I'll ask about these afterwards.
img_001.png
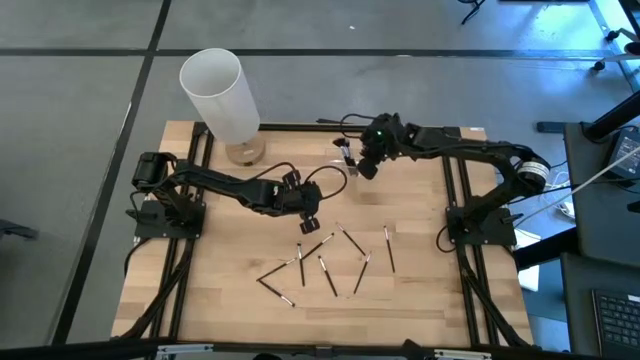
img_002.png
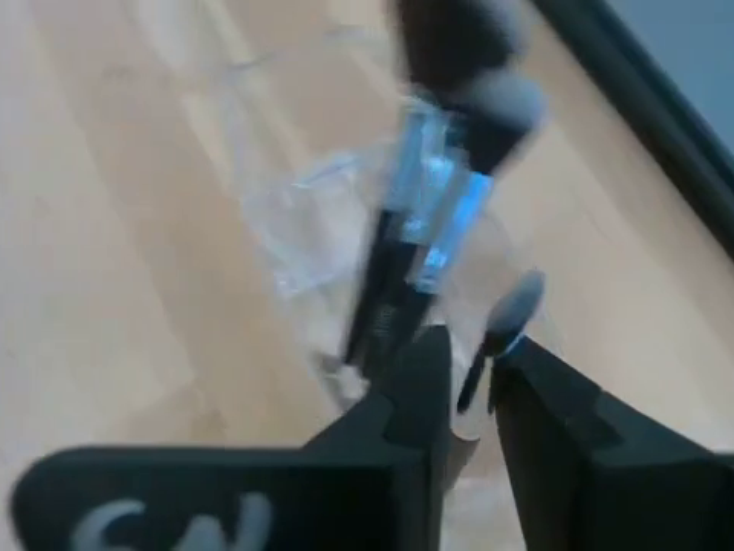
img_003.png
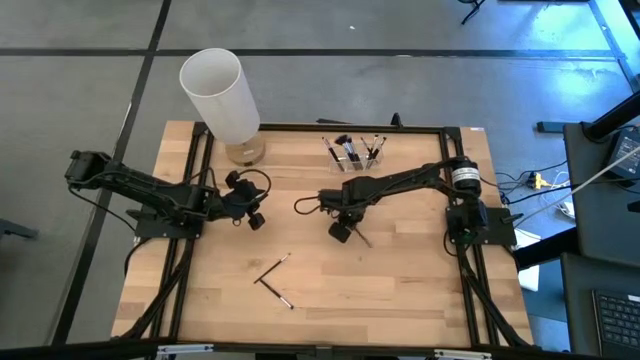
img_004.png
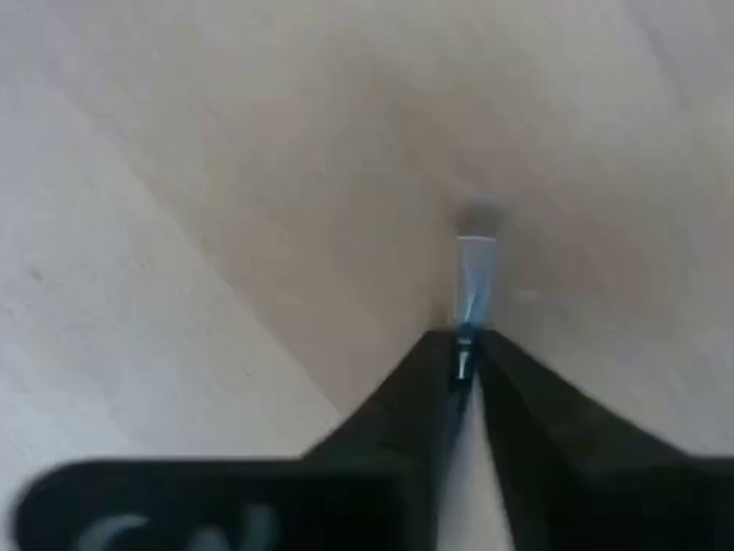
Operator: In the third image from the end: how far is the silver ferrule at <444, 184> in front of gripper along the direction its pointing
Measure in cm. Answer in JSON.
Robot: {"answer_cm": 5.5}
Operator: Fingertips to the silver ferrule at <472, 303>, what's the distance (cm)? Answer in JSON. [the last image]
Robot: {"answer_cm": 3.0}
